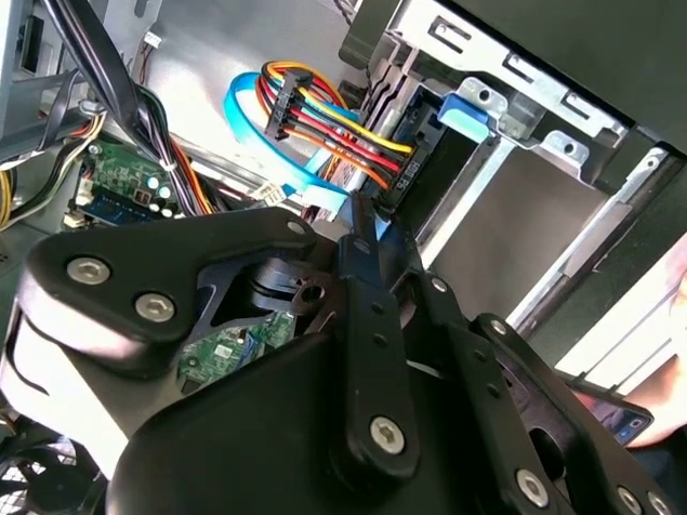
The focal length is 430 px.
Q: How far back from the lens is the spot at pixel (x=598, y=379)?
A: 40.8 cm
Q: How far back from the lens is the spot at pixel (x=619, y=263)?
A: 15.0 cm
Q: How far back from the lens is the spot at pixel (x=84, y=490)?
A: 30.8 cm
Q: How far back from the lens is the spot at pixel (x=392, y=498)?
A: 6.3 cm
